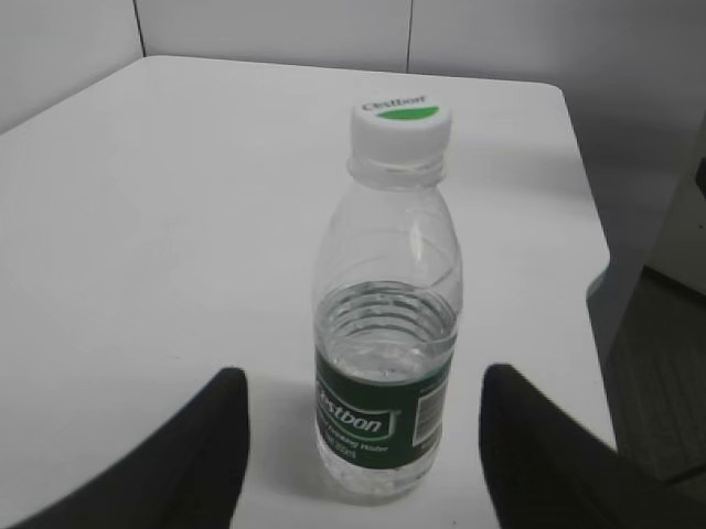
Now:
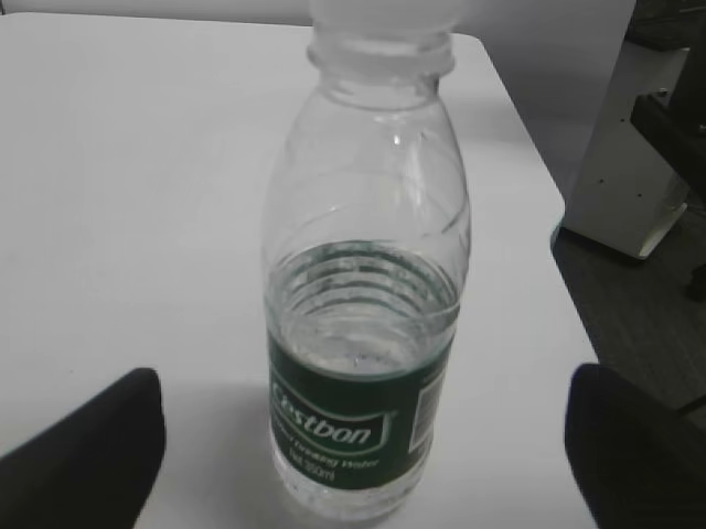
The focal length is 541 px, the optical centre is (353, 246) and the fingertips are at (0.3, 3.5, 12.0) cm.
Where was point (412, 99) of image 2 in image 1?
[416, 194]
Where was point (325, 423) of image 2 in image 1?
[349, 413]
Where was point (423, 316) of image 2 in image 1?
[435, 342]
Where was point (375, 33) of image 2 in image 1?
[389, 159]
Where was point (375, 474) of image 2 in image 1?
[386, 458]
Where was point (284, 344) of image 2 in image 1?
[325, 356]
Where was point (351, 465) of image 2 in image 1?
[367, 448]
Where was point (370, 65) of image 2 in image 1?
[385, 178]
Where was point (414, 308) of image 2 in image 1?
[430, 335]
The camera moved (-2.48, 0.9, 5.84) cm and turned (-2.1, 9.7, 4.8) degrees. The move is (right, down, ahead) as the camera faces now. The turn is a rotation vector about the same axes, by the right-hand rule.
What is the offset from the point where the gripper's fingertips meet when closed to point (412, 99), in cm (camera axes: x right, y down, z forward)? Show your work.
In image 1: (416, 194)
Lens distortion: small
With the camera's turn undone = (416, 194) rotated by (2.1, -9.7, -4.8) degrees = (319, 173)
Shift in x = 319 - 412 = -93 px
Pixels from centre = 319 - 353 = -34 px
Depth = (focal length · move right - pixels from centre · move ahead) / shift = (541 · (-2.48) - (-34) · 5.84) / (-93) = (-1341.68 - (-198.56)) / (-93) = -1143.12 / (-93) = 12.3 cm
Right of the camera = (x - centre x) · depth / focal length = (412 - 353) · 12.3 / 541 = 1.3 cm
Down from the camera = (y - centre y) · depth / focal length = (99 - 246) · 12.3 / 541 = -3.3 cm
Offset = (right, down, depth) - fingertips = (1.3, -3.3, 12.3) - (0.3, 3.5, 12.0) = (1.0, -6.8, 0.3) cm
Between the fingers? no
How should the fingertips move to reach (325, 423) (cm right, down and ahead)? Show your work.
In image 1: (349, 413)
Lens distortion: small
With the camera's turn undone = (349, 413) rotated by (2.1, -9.7, -4.8) degrees = (270, 397)
Shift in x = 270 - 325 = -55 px
Pixels from centre = 270 - 353 = -83 px
Depth = (focal length · move right - pixels from centre · move ahead) / shift = (541 · (-2.48) - (-83) · 5.84) / (-55) = (-1341.68 - (-484.72)) / (-55) = -856.96 / (-55) = 15.6 cm
Right of the camera = (x - centre x) · depth / focal length = (325 - 353) · 15.6 / 541 = -0.8 cm
Down from the camera = (y - centre y) · depth / focal length = (423 - 246) · 15.6 / 541 = 5.1 cm
Offset = (right, down, depth) - fingertips = (-0.8, 5.1, 15.6) - (0.3, 3.5, 12.0) = (-1.1, 1.6, 3.6) cm
Between the fingers? no
